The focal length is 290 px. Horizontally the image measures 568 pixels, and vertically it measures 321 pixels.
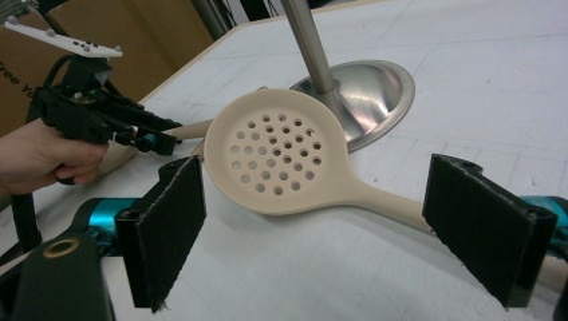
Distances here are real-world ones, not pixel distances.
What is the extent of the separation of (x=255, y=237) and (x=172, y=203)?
0.131m

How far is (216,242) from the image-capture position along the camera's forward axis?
0.692 ft

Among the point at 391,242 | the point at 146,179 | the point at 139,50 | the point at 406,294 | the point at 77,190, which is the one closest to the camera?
the point at 406,294

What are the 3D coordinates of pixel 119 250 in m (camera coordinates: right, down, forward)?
(-0.038, 0.021, 0.067)

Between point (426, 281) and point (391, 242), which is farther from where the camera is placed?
point (391, 242)

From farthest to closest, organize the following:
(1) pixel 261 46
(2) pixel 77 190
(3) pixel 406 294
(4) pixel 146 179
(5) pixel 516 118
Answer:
(1) pixel 261 46
(2) pixel 77 190
(4) pixel 146 179
(5) pixel 516 118
(3) pixel 406 294

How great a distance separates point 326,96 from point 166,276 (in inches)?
8.43

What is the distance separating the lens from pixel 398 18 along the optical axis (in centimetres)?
34.8

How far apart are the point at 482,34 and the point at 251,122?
220 millimetres

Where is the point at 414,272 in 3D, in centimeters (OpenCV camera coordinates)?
(6.5, 5.5, 14.2)

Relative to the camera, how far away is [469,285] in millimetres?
129

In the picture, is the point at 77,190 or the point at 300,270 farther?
the point at 77,190

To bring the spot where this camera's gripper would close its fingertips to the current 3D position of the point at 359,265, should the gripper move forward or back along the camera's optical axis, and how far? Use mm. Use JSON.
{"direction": "forward", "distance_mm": 44}

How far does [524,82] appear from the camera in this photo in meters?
0.198

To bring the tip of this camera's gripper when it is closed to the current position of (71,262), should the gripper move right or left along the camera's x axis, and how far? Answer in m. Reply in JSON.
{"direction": "left", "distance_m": 0.048}

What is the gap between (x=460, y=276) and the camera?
0.133m

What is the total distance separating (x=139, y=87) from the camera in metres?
1.820

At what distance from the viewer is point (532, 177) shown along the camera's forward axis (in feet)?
0.497

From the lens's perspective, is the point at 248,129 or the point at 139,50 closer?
the point at 248,129

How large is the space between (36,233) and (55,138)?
12.2 cm

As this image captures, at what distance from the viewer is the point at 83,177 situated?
0.322 meters

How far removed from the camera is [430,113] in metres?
0.215

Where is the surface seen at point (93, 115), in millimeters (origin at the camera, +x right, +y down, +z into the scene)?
(-182, -44, 276)

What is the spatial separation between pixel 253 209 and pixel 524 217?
146 millimetres

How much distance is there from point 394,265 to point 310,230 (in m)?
0.055

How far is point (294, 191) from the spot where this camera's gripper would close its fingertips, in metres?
0.090

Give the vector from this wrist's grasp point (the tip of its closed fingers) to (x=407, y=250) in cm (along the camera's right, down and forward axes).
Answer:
(5.6, 3.9, 3.9)
